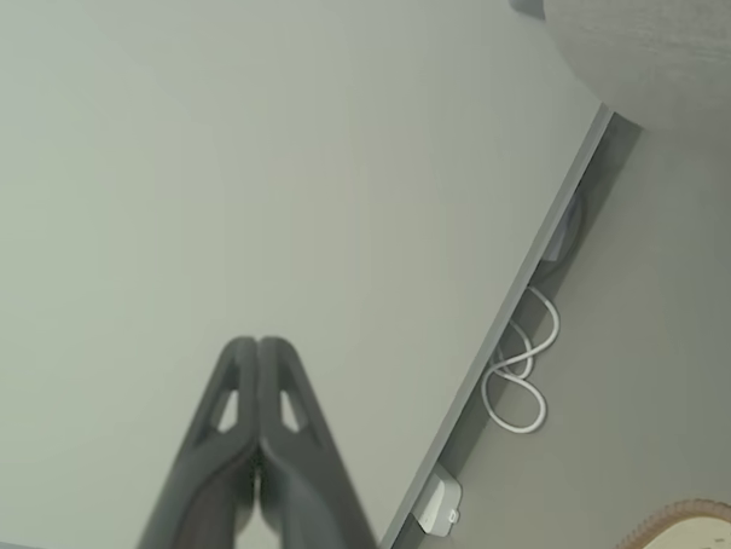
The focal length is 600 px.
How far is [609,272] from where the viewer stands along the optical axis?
0.799 m

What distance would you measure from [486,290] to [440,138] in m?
0.221

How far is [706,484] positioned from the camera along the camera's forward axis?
59.4 cm

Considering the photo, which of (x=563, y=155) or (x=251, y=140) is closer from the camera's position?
(x=251, y=140)

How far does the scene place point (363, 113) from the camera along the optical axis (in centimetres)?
71.5

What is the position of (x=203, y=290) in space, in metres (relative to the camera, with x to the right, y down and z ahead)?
(-0.211, 0.020, 0.751)

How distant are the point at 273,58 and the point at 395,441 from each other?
0.572 m

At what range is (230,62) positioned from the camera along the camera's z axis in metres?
0.659

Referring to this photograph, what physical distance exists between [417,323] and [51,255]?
0.492 meters

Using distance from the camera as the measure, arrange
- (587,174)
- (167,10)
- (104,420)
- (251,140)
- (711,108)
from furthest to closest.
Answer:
(587,174)
(104,420)
(251,140)
(167,10)
(711,108)

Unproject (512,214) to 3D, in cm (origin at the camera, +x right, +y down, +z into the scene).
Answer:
(18.4, -7.5, 80.6)

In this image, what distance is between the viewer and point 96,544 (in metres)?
0.870

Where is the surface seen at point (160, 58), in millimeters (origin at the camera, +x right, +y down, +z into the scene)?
(-226, -238, 639)

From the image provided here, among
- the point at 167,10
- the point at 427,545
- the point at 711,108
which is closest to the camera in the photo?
the point at 711,108

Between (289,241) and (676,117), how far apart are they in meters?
0.486

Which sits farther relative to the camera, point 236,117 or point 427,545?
point 427,545

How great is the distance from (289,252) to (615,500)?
473mm

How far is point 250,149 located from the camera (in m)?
0.699

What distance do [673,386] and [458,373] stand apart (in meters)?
0.291

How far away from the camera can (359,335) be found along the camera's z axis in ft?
2.712

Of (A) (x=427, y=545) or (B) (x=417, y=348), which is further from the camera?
(A) (x=427, y=545)

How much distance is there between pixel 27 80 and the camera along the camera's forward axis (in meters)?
0.613

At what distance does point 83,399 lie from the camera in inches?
30.31
